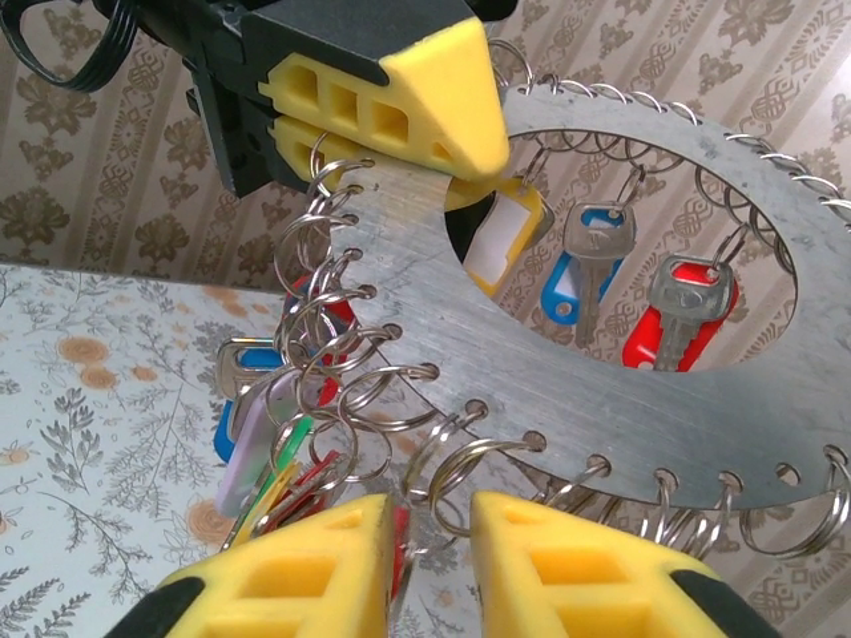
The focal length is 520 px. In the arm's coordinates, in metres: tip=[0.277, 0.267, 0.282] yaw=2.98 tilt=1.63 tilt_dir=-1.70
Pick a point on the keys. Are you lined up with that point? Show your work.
Keys: pixel (678, 311)
Where the gripper would land if lowered straight down: (435, 516)
Gap right in the picture ~ 0.060 m
Gap up in the picture ~ 0.072 m
Picture right, in the arm's axes = (cos(yaw), sin(yaw)) = (cos(2.98), sin(2.98)) = (-0.987, 0.161)
Picture up, in the arm's axes = (-sin(yaw), cos(yaw)) = (-0.161, -0.987)
Move = gap right * picture right + gap up * picture up = 0.060 * (-0.987, 0.161) + 0.072 * (-0.161, -0.987) = (-0.071, -0.061) m
New position = tip + move = (0.277, 0.267) + (-0.071, -0.061) = (0.206, 0.206) m
Length of the move = sqrt((-0.071)**2 + (-0.061)**2) = 0.094 m
Lined up (within 0.02 m)? 0.094 >= 0.02, so no
